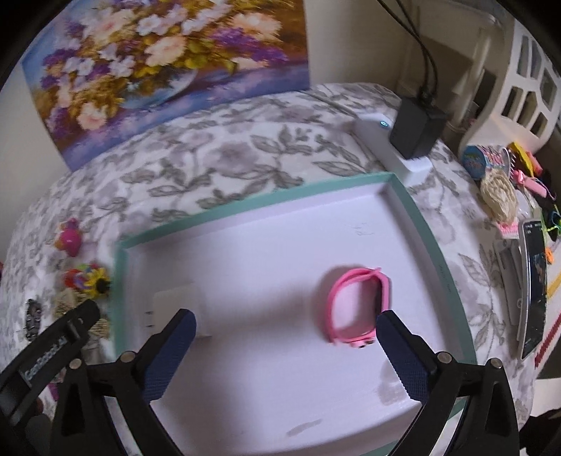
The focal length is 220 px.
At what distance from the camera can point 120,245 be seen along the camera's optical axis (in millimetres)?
176

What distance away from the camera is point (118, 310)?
0.15m

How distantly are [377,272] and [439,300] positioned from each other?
0.07 m

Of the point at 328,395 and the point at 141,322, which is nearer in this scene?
the point at 328,395

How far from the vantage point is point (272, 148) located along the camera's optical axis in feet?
0.86

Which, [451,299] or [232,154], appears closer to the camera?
[451,299]

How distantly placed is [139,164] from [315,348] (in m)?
0.35

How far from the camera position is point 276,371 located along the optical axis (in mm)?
138

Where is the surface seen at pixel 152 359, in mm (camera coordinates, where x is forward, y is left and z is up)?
(60, 49, -48)

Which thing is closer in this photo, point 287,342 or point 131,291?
point 287,342

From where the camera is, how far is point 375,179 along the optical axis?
0.642ft

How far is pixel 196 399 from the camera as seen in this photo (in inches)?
4.98

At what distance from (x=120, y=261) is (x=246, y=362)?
155 millimetres

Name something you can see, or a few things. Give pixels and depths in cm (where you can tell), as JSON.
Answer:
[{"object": "pink watch", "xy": [357, 308], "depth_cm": 15.7}, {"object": "phone", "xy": [534, 288]}, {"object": "black adapter", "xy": [413, 132], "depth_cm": 17.6}, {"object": "white charger", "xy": [176, 306]}]

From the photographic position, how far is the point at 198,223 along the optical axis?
190 millimetres

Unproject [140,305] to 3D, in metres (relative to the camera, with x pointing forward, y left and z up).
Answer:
(0.171, 0.139, -0.073)

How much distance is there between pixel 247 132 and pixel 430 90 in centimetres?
23.6

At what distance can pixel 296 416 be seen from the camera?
0.385ft
